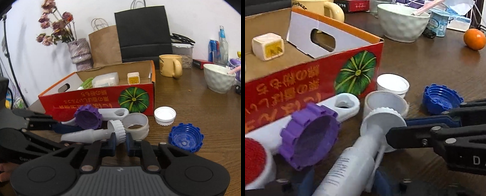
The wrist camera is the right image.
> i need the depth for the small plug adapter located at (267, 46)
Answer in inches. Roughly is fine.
I'd estimate 12 in.
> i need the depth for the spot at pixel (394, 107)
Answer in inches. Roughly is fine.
I'd estimate 9 in.
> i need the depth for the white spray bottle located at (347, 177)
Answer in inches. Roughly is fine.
I'd estimate 5 in.
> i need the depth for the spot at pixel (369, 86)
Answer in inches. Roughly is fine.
I'd estimate 10 in.
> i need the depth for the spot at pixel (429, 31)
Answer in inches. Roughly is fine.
I'd estimate 21 in.
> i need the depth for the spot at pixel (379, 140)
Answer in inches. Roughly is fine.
I'd estimate 7 in.
